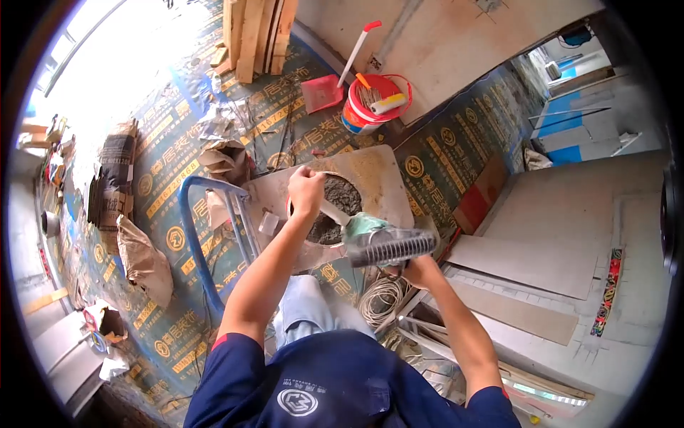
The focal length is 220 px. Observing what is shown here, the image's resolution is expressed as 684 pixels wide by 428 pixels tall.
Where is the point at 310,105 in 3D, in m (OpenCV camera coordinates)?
(-0.234, -0.766, 1.337)

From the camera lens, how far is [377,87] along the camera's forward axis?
1104 mm

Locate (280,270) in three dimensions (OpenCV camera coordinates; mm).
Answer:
(-115, 92, 370)

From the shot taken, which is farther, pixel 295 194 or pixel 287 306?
pixel 287 306

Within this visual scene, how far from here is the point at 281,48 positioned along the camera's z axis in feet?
3.44

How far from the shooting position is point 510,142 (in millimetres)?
1824

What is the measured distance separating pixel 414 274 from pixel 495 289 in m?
1.05

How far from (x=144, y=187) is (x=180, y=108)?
640 mm

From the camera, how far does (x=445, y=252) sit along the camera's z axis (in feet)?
4.95

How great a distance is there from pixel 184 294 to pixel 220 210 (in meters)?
0.68

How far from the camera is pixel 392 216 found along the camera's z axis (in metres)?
1.32

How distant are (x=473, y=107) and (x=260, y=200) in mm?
2132

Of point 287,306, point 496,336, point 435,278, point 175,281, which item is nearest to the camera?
point 435,278

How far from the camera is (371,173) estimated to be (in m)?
1.25

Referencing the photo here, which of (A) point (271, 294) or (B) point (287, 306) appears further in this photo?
(B) point (287, 306)

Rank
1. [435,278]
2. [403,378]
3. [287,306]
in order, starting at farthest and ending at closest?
[287,306] → [435,278] → [403,378]

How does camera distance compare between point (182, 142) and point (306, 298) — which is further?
point (182, 142)

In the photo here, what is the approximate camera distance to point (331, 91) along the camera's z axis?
1362 mm

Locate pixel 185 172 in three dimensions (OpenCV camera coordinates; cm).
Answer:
(-105.9, -30.5, 115.5)

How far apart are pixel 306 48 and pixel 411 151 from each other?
118.6cm

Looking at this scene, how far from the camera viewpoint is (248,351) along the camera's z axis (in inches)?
9.50

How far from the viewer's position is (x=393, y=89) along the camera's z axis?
44.93 inches

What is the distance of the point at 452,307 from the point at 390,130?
4.278ft
